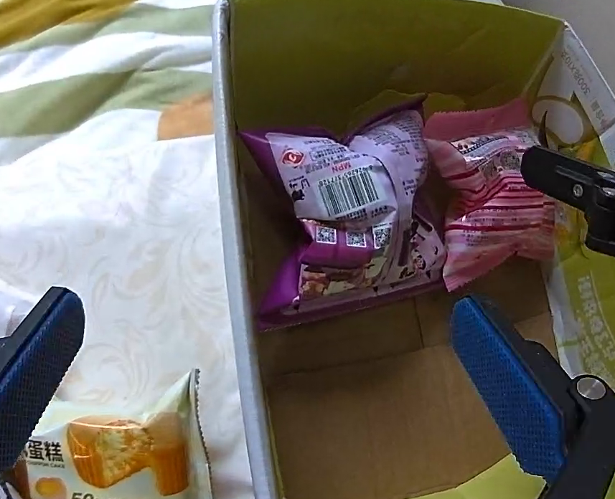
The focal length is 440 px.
The egg cake packet at pixel (120, 461) sits 17.8 centimetres from the camera.
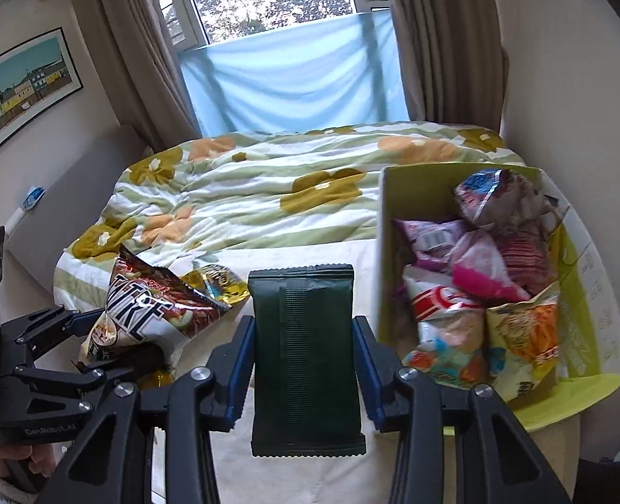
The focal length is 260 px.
The dark green packet at pixel (305, 359) sits 10.2 centimetres from the camera.
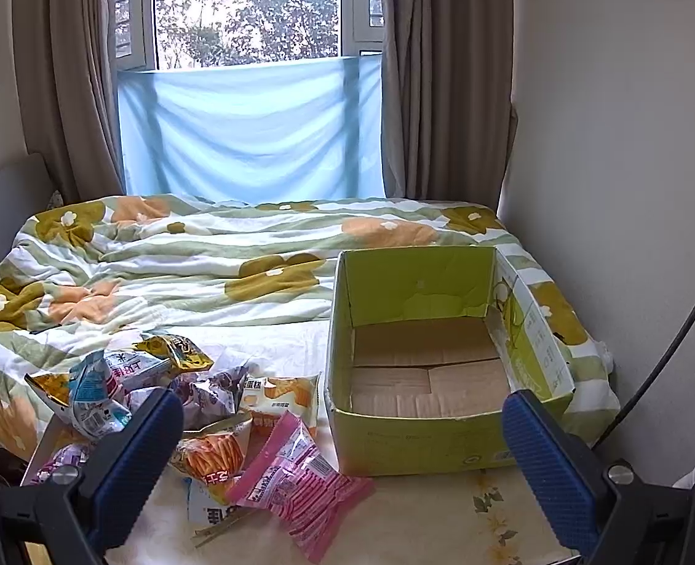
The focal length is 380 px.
The pink packet at pixel (300, 482) sits 33.7 centimetres from the camera.
